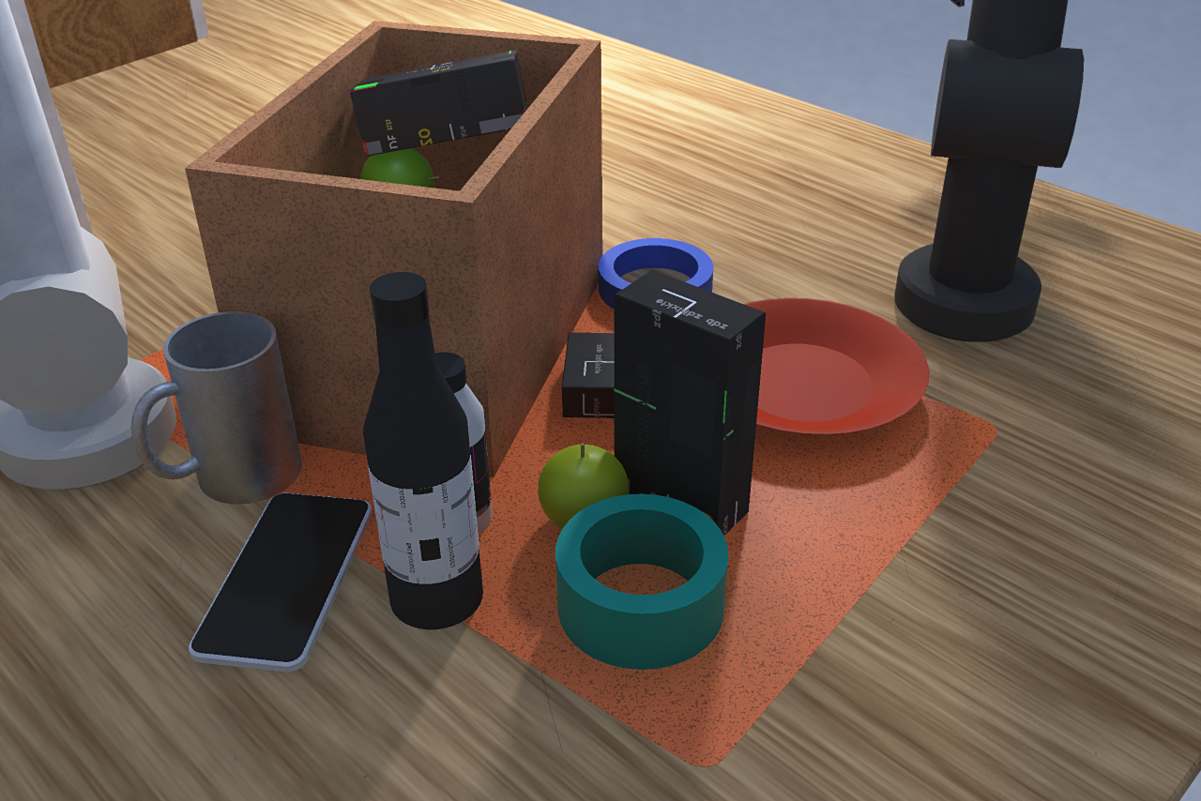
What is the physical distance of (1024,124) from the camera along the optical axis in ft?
2.948

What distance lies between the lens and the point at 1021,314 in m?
0.994

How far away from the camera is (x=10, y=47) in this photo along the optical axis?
72.3 cm

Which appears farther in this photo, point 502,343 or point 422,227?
point 502,343

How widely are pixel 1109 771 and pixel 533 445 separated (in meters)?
0.442

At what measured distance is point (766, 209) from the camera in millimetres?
1203

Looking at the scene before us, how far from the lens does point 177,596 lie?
770 mm

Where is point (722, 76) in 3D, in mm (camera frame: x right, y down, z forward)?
(154, -408, 1497)

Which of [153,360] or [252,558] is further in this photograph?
[153,360]

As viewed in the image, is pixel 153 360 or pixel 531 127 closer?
pixel 531 127

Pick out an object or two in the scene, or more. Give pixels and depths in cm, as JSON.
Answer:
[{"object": "mug", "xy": [226, 409], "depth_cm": 79.4}]

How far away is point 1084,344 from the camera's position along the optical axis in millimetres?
999

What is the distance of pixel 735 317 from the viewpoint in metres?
0.729

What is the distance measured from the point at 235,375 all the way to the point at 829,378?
45.7 cm

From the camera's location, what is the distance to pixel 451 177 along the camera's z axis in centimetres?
106.5

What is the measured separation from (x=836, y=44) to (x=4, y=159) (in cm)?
348.5

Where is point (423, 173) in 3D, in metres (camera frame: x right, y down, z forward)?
(-0.140, -0.180, 0.941)

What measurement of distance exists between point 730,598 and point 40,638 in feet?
1.421
